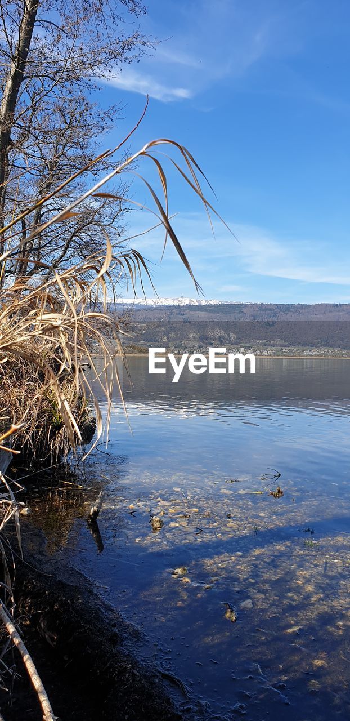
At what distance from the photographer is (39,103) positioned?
10.1m

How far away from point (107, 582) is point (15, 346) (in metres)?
4.16

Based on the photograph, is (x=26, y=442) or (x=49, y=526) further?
(x=26, y=442)

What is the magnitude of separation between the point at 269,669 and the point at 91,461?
317 inches

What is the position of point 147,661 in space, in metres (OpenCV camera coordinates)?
(-0.23, 2.52, 4.24)

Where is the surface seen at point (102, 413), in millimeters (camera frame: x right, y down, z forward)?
(-2801, 2038, 19562)

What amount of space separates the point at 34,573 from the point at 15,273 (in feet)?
11.4

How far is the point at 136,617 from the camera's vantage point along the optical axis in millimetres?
4977

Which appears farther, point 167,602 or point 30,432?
point 30,432

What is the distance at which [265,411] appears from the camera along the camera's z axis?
992 inches

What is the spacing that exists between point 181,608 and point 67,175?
7.92 m

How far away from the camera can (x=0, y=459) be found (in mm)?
6227

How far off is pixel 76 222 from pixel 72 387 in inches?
305

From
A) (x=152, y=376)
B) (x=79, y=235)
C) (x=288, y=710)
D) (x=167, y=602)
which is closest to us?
(x=288, y=710)

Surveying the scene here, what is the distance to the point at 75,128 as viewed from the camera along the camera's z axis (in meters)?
10.1

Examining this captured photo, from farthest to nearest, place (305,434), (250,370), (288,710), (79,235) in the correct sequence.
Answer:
(250,370), (305,434), (79,235), (288,710)

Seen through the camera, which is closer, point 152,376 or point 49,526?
point 49,526

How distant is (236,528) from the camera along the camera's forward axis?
7.81m

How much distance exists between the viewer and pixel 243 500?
934cm

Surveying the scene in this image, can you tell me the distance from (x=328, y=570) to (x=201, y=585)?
176cm

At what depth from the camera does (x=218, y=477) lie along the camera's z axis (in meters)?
11.1

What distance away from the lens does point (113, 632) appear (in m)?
4.48

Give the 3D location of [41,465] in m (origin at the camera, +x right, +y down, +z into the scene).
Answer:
(-2.62, 2.05, 9.88)
